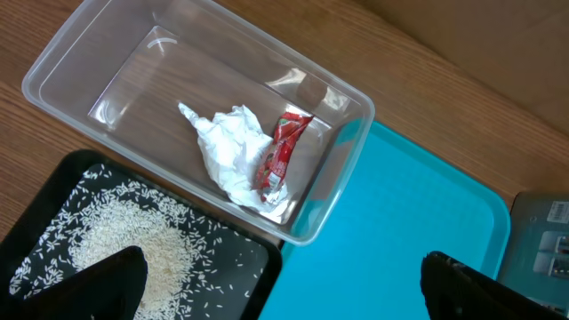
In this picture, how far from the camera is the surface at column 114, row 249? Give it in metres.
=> ~0.338 m
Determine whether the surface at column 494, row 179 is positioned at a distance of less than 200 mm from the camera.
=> No
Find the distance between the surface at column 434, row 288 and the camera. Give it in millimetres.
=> ~88 mm
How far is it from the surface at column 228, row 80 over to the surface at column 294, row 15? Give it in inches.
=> ~6.0 in
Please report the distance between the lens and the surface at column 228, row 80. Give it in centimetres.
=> ~39.9 cm
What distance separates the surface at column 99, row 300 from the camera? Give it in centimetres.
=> ~7.2 cm
